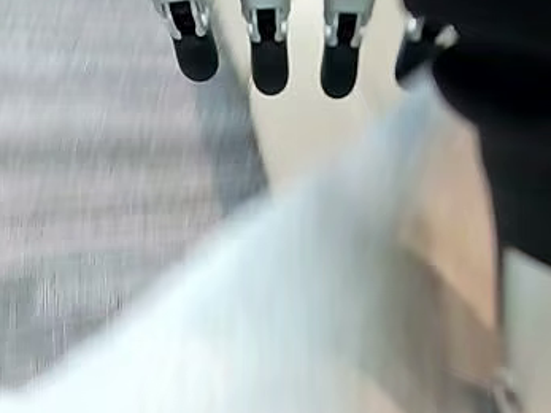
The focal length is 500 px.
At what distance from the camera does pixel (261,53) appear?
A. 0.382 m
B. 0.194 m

B. 0.194 m

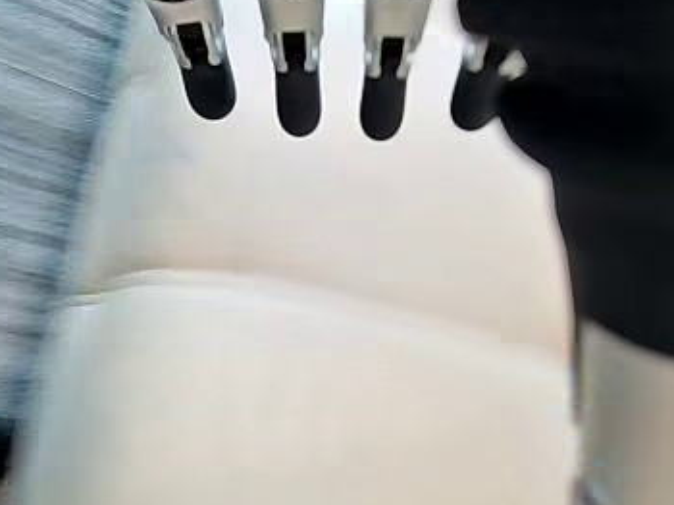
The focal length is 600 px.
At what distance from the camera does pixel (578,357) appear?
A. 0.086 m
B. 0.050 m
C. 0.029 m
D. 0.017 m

A. 0.086 m

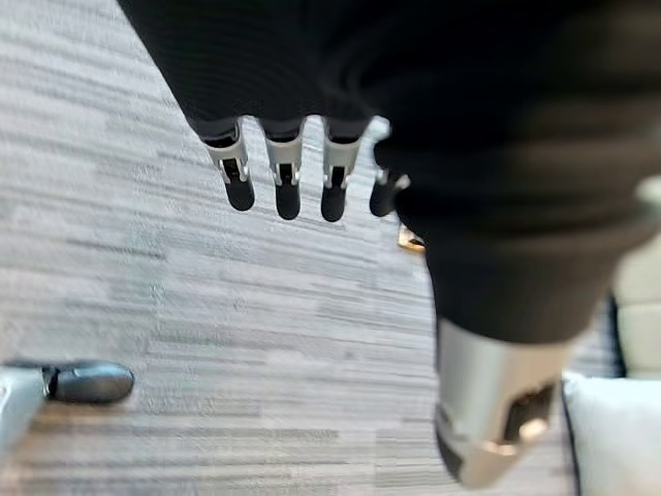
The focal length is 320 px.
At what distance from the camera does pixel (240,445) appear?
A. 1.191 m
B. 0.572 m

B. 0.572 m

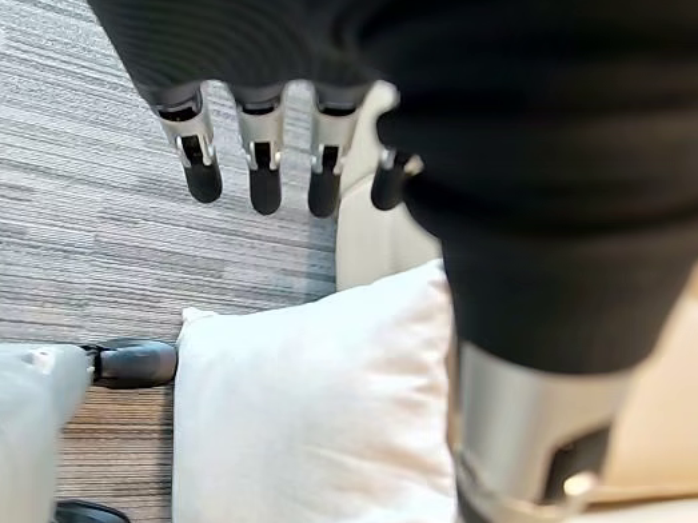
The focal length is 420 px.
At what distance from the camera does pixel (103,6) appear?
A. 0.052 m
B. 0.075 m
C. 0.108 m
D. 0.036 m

B. 0.075 m

